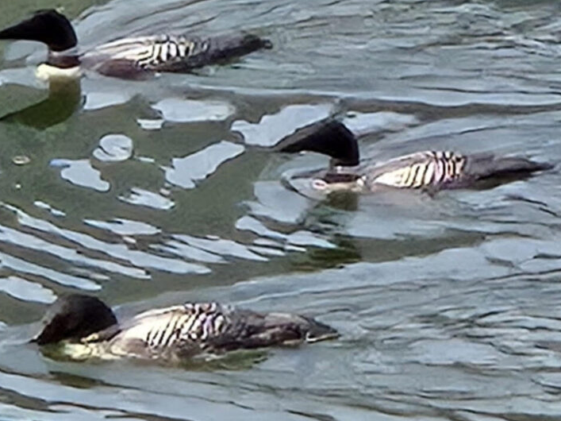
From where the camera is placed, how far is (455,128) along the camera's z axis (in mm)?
12211

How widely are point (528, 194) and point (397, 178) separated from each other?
2.26 feet

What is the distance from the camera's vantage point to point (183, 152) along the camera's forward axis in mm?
11934

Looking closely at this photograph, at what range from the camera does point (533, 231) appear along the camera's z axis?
10.8m

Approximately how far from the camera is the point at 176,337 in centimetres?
965

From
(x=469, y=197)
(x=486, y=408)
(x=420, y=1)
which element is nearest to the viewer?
(x=486, y=408)

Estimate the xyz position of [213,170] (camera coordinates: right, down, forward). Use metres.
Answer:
(-0.35, -0.21, 11.72)

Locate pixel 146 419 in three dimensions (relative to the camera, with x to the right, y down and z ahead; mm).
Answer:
(-544, 845, 9144)

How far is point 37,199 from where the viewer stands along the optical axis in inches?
450

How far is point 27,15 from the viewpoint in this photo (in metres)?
14.3

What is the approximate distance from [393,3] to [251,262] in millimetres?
3803

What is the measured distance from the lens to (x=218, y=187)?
11521 mm

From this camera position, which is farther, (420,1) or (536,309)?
(420,1)

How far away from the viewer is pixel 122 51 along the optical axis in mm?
13353

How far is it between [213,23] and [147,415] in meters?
5.23

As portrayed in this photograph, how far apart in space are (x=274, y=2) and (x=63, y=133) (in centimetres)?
222

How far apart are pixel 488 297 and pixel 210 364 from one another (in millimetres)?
1288

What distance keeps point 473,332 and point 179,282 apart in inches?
59.4

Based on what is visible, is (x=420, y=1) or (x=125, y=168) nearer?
(x=125, y=168)

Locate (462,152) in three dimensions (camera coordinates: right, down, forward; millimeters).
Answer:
(950, -301, 11797)

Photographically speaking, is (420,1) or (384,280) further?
(420,1)

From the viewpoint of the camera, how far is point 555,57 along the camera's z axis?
12.9m

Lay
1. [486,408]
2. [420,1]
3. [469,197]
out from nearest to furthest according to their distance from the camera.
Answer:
1. [486,408]
2. [469,197]
3. [420,1]
